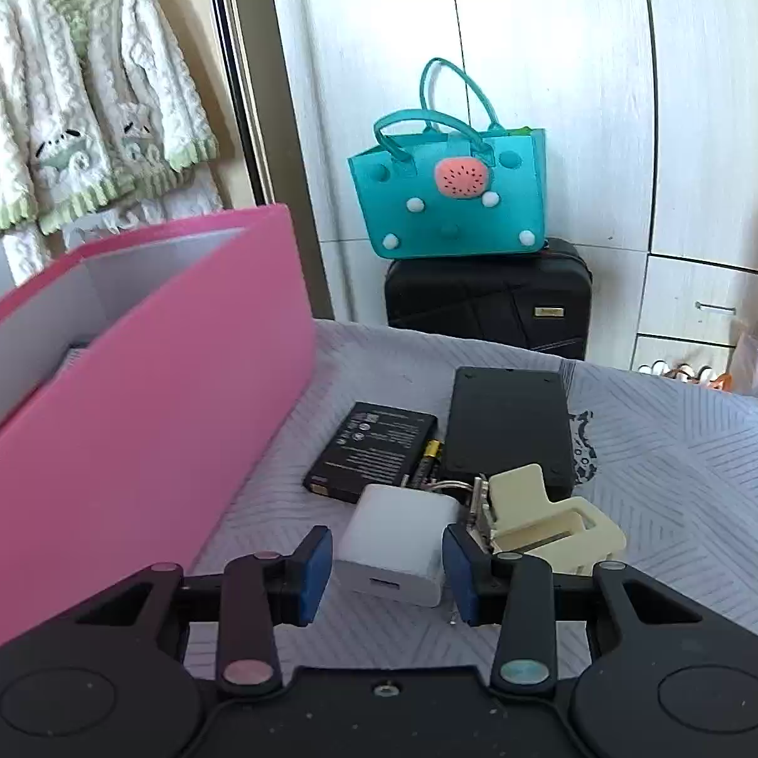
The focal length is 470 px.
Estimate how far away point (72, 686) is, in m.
0.046
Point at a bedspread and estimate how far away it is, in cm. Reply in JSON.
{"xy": [730, 497], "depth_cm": 18.8}
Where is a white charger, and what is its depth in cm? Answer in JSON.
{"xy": [389, 553], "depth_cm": 17.4}
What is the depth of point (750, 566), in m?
0.159
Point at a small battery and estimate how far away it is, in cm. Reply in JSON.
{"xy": [378, 443], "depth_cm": 24.0}
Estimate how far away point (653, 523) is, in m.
0.188
